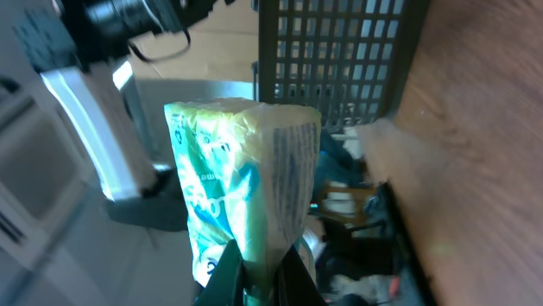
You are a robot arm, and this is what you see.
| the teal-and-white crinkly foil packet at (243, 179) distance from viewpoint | 7 centimetres |
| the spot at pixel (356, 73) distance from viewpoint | 50 centimetres |
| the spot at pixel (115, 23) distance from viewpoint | 30 centimetres |
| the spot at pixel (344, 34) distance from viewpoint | 46 centimetres |
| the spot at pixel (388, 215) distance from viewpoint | 49 centimetres |
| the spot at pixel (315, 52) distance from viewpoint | 47 centimetres |
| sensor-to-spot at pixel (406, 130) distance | 48 centimetres |
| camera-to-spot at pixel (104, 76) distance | 35 centimetres |
